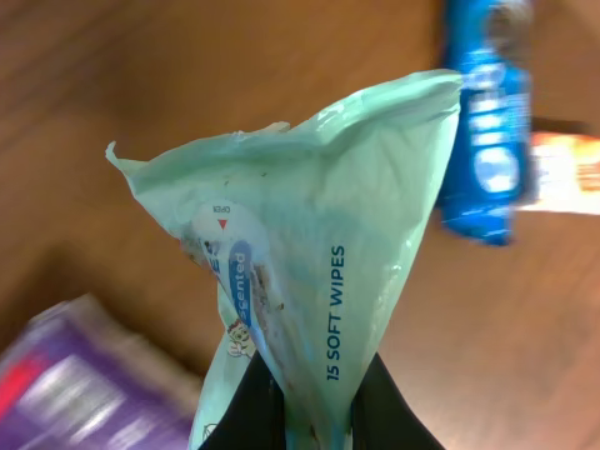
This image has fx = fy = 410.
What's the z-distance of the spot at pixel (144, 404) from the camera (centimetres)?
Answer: 19.9
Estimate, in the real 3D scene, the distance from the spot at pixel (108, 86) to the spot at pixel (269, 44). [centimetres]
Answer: 10.2
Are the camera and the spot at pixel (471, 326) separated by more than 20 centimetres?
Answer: Yes
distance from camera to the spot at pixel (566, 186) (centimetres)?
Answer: 27.1
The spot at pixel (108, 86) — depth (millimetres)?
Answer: 240
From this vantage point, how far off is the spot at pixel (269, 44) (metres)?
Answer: 0.260
